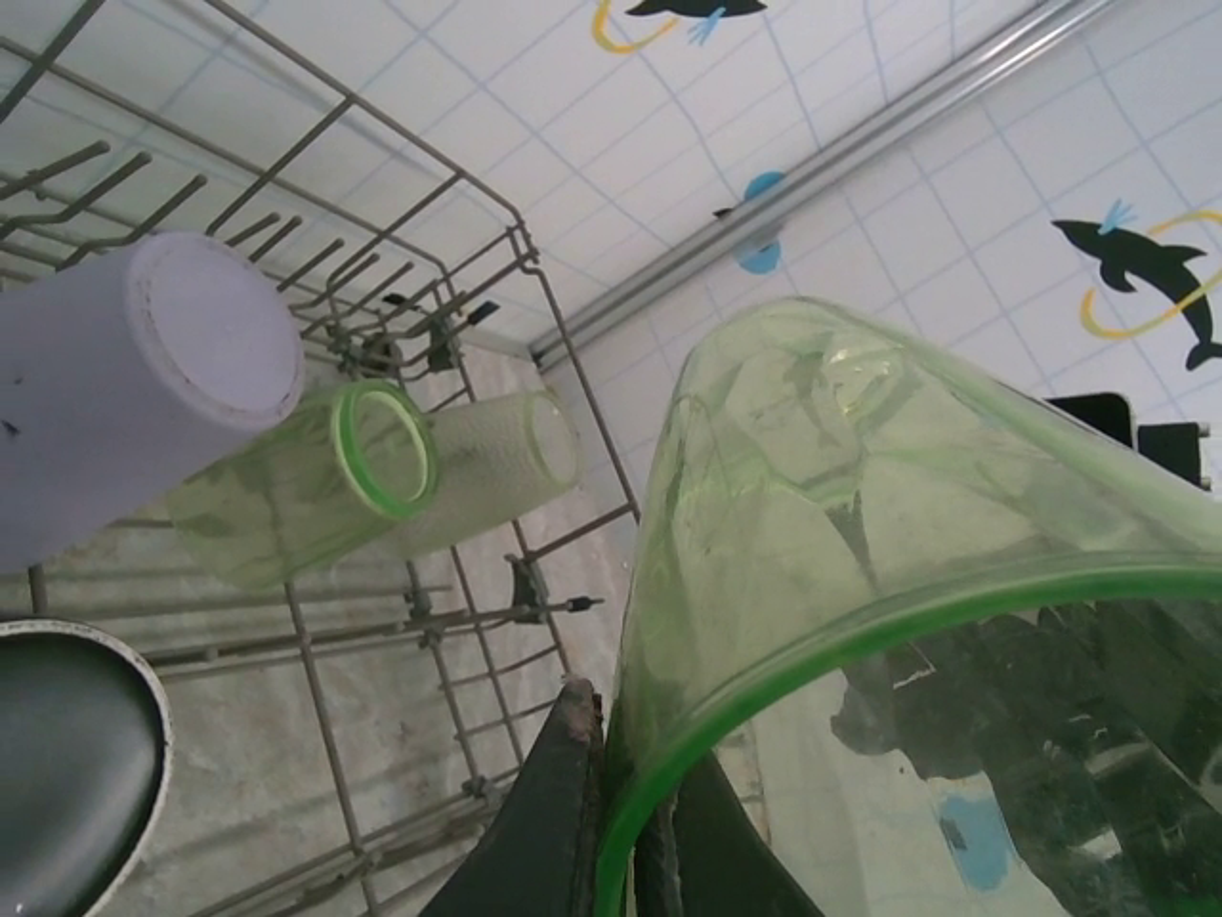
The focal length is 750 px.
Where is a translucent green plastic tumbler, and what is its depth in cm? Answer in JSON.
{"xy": [346, 469], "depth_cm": 29.8}
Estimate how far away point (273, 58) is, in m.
0.41
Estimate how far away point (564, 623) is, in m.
0.63
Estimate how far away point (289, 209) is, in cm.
51.4
